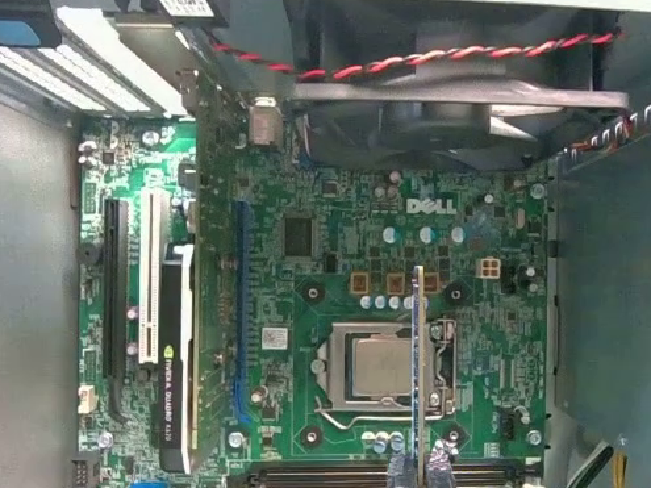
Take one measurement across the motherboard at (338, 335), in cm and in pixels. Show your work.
True size ≈ 24.3 cm
Edge pixels: (81, 332), (545, 338)
Size in pixels = √((545 − 81)² + (338 − 332)²) = 464 px
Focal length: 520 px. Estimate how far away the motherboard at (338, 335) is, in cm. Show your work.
Depth = focal length × true size ÷ size in pixels = 520 × 24.3 ÷ 464 = 27.2 cm
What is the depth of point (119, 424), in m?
0.266
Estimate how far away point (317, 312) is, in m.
0.273
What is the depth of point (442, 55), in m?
0.126
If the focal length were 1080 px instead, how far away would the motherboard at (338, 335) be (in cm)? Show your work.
Depth = focal length × true size ÷ size in pixels = 1080 × 24.3 ÷ 464 = 56.6 cm
